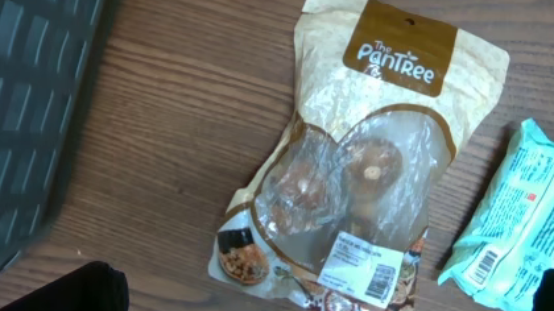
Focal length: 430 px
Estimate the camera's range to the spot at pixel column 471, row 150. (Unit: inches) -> Approximately 11.8 in.
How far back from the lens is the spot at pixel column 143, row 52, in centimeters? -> The spot at pixel column 143, row 52 sits about 33.2 cm away.
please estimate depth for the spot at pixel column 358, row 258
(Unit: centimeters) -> Roughly 27.4 cm.
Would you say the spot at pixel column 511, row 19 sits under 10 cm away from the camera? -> No
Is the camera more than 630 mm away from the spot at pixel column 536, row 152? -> No
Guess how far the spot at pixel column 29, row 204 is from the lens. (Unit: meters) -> The depth is 0.282 m.
